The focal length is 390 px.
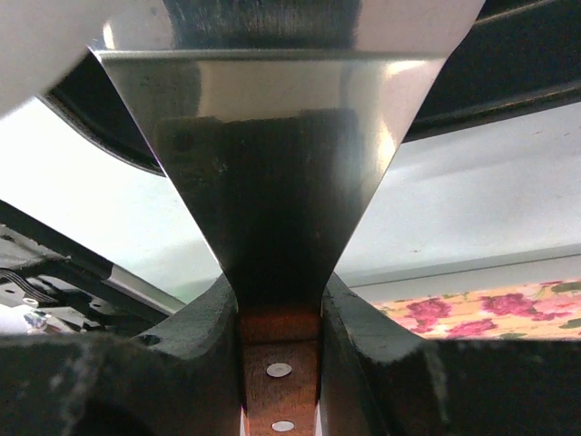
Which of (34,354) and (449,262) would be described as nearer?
(34,354)

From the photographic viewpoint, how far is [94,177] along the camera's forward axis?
6.80 inches

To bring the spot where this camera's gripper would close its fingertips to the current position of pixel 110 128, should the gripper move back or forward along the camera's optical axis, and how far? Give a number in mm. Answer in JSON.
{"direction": "back", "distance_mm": 34}

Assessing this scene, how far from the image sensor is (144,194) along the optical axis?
18.2 cm

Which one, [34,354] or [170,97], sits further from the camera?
[170,97]

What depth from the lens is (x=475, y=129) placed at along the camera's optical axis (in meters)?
0.140

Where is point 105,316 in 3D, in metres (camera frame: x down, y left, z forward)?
(0.076, 0.142, 0.295)

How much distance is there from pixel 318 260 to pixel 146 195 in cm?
12.0

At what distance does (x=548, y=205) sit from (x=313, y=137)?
0.502 ft

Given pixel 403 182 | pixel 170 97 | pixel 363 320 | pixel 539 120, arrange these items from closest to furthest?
1. pixel 170 97
2. pixel 363 320
3. pixel 539 120
4. pixel 403 182

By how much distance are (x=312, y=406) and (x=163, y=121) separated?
0.092m

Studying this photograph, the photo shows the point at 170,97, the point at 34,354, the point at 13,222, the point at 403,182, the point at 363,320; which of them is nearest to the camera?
the point at 34,354

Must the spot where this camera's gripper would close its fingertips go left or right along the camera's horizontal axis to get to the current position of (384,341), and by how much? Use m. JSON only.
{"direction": "right", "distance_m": 0.021}

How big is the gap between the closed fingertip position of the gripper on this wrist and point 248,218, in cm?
7.1

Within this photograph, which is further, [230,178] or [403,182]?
[403,182]

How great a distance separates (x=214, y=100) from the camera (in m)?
0.064

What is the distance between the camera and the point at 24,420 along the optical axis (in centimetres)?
3.0

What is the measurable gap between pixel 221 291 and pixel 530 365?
3.28 inches

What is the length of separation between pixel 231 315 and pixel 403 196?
0.359 ft

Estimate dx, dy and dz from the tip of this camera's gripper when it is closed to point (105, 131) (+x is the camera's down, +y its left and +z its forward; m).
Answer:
(-0.044, 0.052, -0.034)

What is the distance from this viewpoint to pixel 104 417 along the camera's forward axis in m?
0.034

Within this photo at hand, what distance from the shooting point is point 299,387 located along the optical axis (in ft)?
0.362

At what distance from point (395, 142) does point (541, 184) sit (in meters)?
0.124

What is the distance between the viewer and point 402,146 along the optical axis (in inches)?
5.84

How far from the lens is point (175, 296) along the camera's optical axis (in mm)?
285

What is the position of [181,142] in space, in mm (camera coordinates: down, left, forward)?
(-13, 20, 69)

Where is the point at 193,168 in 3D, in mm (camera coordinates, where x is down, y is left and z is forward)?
(-9, 18, 72)
